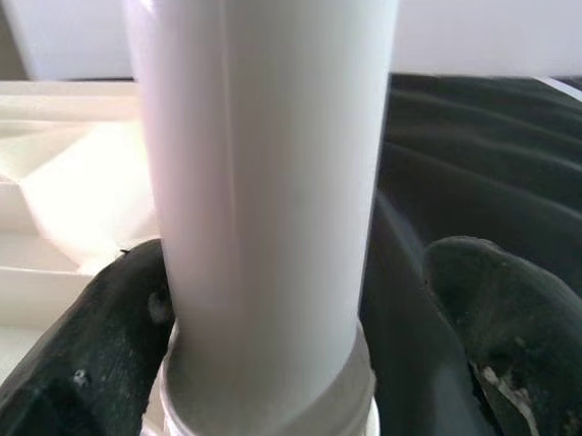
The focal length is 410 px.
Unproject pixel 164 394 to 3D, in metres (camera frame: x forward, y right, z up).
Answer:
(0.082, -0.026, -0.036)

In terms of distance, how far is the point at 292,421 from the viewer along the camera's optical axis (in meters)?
0.075

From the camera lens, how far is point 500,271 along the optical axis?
0.077m

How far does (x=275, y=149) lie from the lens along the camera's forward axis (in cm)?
5.6

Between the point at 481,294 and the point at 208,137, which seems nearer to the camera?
the point at 208,137

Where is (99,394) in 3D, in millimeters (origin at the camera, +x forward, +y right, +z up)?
(60, -28, -26)

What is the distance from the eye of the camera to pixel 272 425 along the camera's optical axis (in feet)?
0.247

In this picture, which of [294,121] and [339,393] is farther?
[339,393]

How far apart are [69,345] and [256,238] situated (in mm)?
32

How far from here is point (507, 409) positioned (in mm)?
70

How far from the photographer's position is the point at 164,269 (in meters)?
0.074

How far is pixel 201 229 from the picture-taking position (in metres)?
0.063

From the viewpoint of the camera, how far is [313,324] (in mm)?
70

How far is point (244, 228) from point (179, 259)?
0.050ft

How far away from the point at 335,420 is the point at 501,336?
3.3 cm
